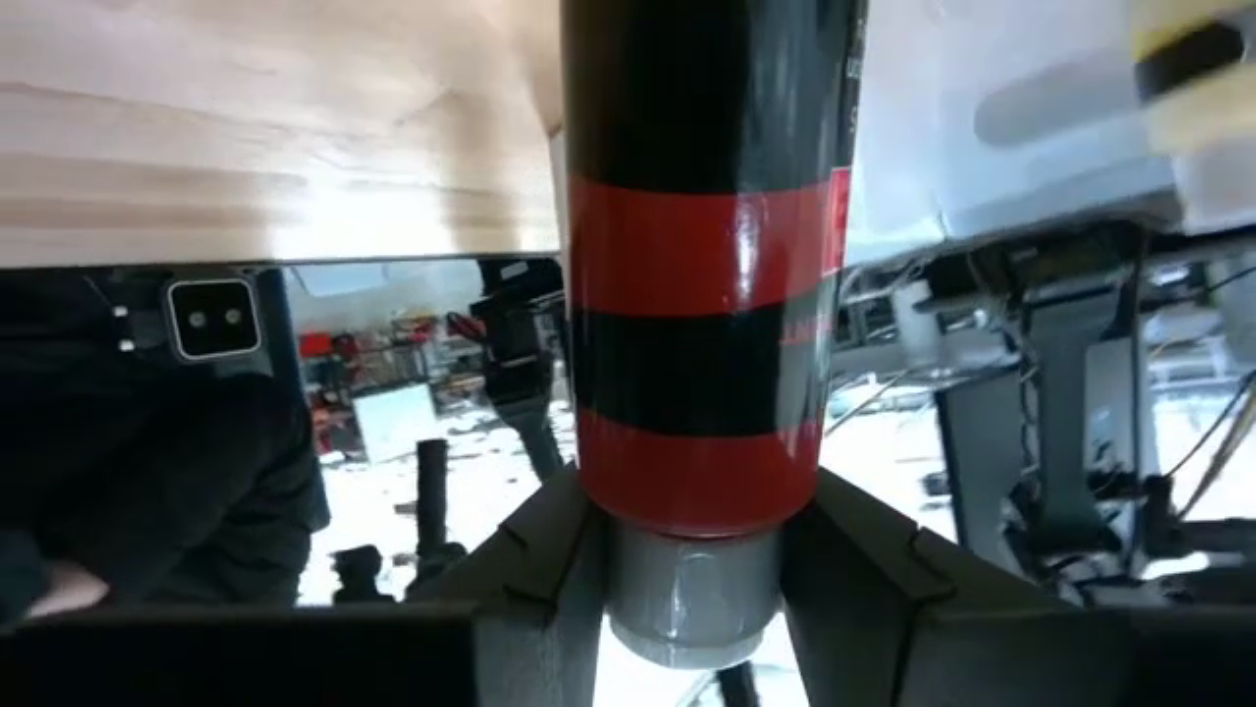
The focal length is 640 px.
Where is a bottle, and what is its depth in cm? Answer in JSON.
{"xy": [701, 295], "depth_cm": 6.8}
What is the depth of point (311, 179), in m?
0.272
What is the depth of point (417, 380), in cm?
498.4
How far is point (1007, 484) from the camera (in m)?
0.825
